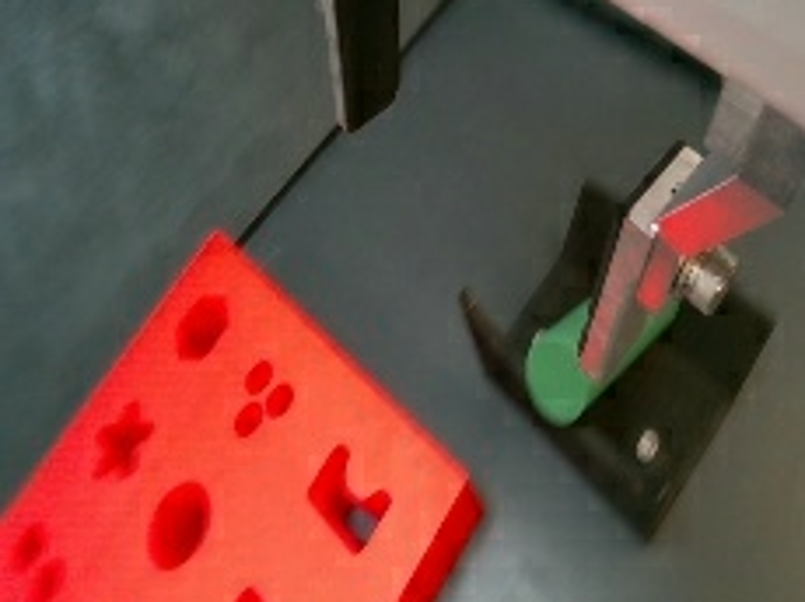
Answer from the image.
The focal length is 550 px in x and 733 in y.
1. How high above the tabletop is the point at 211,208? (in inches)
1.1 inches
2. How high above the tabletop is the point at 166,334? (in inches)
2.0 inches
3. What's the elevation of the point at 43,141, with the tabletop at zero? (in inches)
4.0 inches
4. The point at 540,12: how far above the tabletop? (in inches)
0.0 inches
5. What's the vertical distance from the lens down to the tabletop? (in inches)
12.4 inches
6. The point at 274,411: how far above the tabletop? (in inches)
1.7 inches
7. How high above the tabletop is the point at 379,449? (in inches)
2.0 inches
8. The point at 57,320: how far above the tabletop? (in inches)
1.9 inches
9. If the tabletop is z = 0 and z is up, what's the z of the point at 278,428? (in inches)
2.0 inches
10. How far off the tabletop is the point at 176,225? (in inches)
1.4 inches
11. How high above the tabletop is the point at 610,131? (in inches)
0.0 inches
